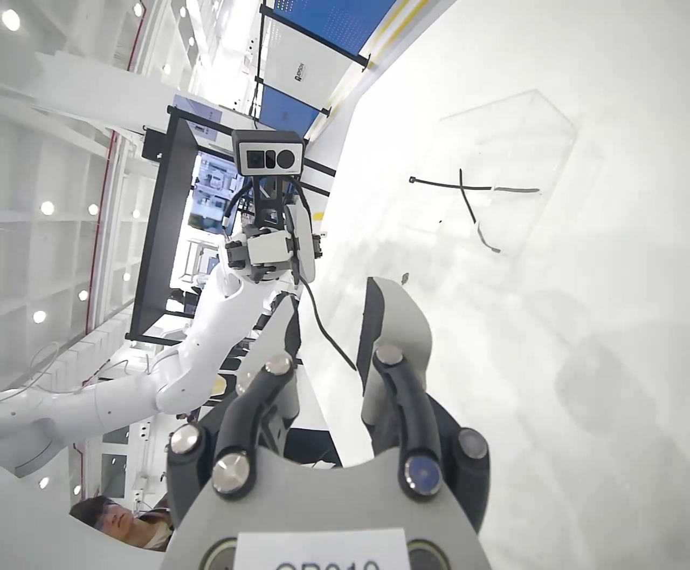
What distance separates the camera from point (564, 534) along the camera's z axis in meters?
0.111

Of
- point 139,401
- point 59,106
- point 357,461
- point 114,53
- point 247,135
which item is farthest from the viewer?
point 114,53

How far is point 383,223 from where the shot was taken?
362 mm

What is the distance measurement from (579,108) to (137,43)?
4.582 meters

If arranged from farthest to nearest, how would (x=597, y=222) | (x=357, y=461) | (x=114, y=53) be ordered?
(x=114, y=53), (x=357, y=461), (x=597, y=222)

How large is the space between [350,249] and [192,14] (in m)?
5.258

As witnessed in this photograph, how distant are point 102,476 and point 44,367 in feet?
6.205

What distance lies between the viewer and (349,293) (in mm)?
413

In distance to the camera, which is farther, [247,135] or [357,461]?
[357,461]

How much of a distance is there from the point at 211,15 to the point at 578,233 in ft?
18.713

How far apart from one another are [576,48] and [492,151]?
0.268 feet

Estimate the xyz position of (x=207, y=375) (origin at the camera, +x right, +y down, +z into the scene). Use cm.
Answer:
(-25.8, 17.5, 53.0)

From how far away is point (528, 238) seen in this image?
16.5 cm

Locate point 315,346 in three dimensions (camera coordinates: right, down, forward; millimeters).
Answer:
(-39, 110, 498)

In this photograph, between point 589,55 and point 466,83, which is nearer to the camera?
point 589,55

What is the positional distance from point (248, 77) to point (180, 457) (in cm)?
522.4

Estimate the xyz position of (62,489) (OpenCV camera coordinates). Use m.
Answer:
(-3.507, 2.551, 3.099)

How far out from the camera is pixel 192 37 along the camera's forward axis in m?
3.606

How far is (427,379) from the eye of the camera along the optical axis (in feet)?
0.727

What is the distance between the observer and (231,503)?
0.060 meters

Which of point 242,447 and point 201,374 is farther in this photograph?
point 201,374

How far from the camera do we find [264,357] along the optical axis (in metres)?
0.095

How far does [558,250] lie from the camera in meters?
0.146
